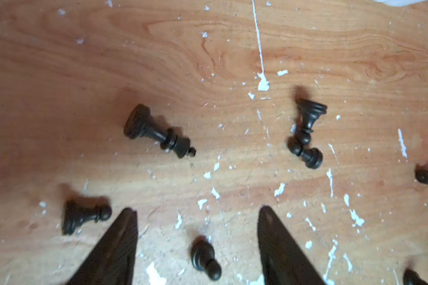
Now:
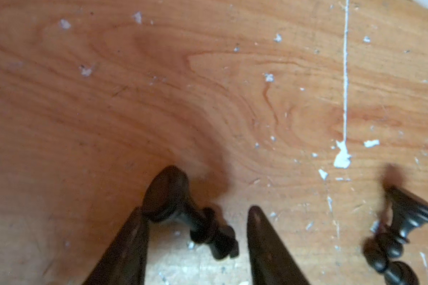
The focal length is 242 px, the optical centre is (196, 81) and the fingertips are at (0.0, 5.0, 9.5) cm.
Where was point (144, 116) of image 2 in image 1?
[123, 67]
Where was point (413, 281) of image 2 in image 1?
[318, 155]
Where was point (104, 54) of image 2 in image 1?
[90, 29]
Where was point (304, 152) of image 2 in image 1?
[236, 82]
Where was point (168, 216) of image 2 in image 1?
[139, 135]
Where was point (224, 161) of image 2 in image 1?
[181, 92]
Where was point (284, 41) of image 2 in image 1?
[211, 9]
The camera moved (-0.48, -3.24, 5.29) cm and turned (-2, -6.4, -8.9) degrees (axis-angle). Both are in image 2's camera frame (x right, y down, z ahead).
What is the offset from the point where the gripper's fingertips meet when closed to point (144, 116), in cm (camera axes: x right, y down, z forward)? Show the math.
In image 1: (123, 67)
Lens distortion: small
With the camera's turn undone = (123, 67) rotated by (2, 6.4, 8.9) degrees = (155, 50)
Parallax in y = 50 - 116 = -66 px
Pixels from centre = 50 - 81 = -31 px
Depth = (focal length * move down - pixels from centre * move ahead) / parallax = (242 * (-3.24) - (-31) * 5.29) / (-66) = (-784.08 - (-163.99)) / (-66) = -620.09 / (-66) = 9.4 cm
Right of the camera = (x - centre x) * depth / focal length = (144 - 196) * 9.4 / 242 = -2.0 cm
Down from the camera = (y - centre y) * depth / focal length = (116 - 81) * 9.4 / 242 = 1.4 cm
Offset = (right, down, depth) - fingertips = (-2.0, 1.4, 9.4) - (0.0, 5.0, 9.5) = (-2.0, -3.6, -0.1) cm
Between the fingers? no
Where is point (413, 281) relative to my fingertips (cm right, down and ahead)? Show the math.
In image 1: (318, 155)
Lens distortion: small
With the camera's turn undone = (318, 155) rotated by (2, 6.4, 8.9) degrees = (339, 171)
Parallax in y = 171 - 281 = -110 px
Pixels from centre = 171 - 81 = 90 px
Depth = (focal length * move down - pixels from centre * move ahead) / parallax = (242 * (-3.24) - 90 * 5.29) / (-110) = (-784.08 - 476.1) / (-110) = -1260.18 / (-110) = 11.5 cm
Right of the camera: about 10.3 cm
Down from the camera: about 9.0 cm
Offset = (right, down, depth) - fingertips = (10.3, 9.0, 11.5) - (0.0, 5.0, 9.5) = (10.3, 4.0, 2.0) cm
Between the fingers? no
